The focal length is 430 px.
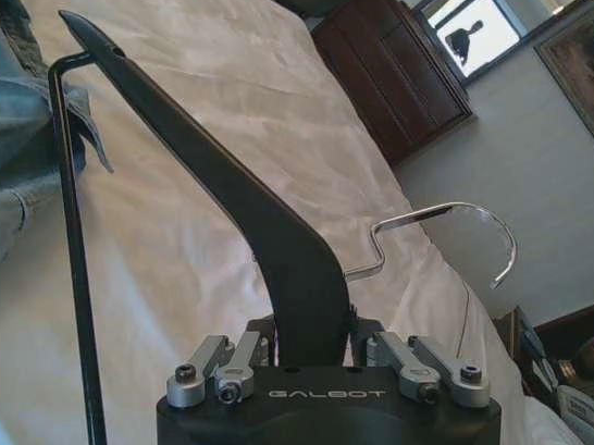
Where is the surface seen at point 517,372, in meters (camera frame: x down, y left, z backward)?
(0.464, -0.680, -1.302)

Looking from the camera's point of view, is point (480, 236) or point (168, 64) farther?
point (480, 236)

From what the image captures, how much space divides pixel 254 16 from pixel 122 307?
104.2 centimetres

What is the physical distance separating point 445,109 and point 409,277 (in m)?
1.991

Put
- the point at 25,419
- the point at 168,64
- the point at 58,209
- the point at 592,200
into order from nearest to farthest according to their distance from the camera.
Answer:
the point at 25,419 < the point at 58,209 < the point at 168,64 < the point at 592,200

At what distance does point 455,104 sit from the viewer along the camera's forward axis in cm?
277.8

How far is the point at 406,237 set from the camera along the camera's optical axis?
133.2 cm

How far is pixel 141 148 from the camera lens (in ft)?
1.957

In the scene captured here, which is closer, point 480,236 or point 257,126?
point 257,126

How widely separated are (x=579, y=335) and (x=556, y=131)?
57.45 inches

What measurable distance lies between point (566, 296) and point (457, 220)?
3.128 ft

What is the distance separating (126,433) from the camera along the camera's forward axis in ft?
1.216

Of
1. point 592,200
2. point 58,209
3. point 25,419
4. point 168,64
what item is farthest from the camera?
point 592,200

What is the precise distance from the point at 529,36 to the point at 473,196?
3.777 feet

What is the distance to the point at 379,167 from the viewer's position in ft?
4.697

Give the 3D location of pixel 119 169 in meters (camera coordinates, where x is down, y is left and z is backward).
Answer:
(-0.069, 0.229, -0.544)

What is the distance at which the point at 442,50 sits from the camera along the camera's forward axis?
318.2cm

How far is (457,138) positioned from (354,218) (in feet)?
8.324

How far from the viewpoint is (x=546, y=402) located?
1.660 metres

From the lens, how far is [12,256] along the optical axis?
38.4 centimetres

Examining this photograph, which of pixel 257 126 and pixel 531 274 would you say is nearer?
pixel 257 126

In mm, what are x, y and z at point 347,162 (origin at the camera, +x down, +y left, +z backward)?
(-170, -143, -1214)

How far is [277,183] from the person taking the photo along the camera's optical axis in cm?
82.3
